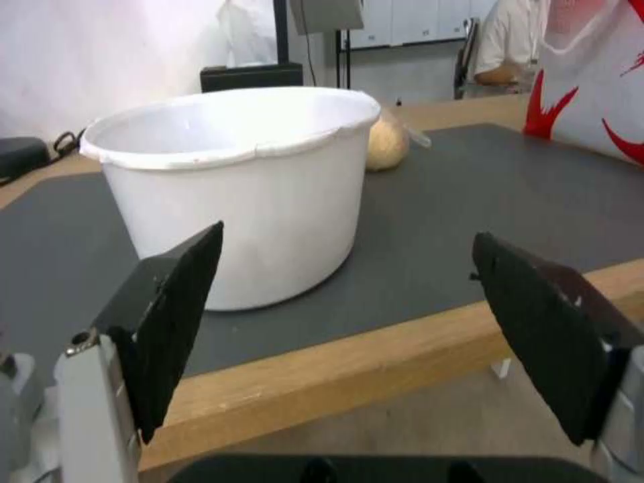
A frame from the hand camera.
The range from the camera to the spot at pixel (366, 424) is 1.138 meters.
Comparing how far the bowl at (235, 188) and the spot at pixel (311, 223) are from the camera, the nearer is the bowl at (235, 188).
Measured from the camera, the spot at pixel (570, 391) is 0.083 meters away.
